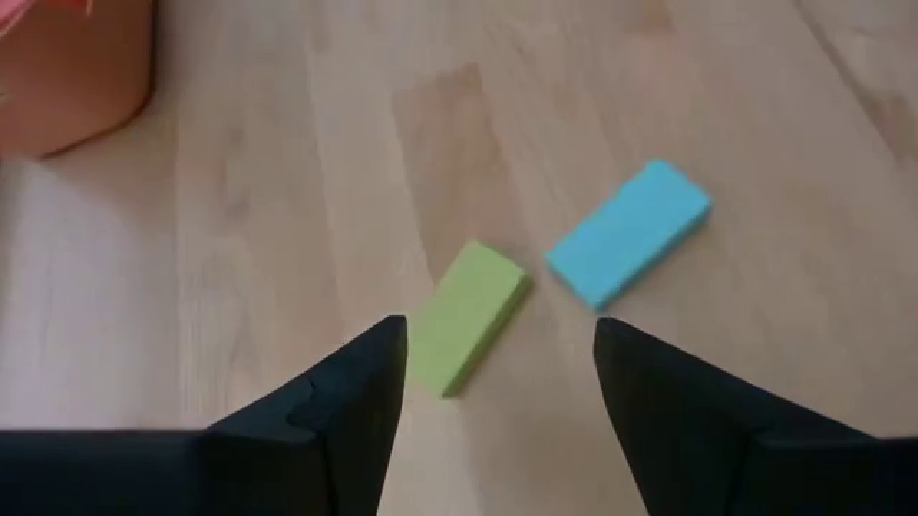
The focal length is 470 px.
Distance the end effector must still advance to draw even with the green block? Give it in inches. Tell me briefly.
It's 2.8 inches.
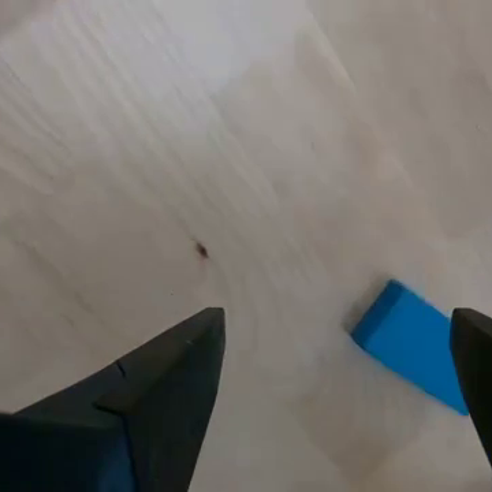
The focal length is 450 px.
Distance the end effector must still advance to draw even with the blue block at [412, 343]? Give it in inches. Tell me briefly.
It's 2.1 inches.
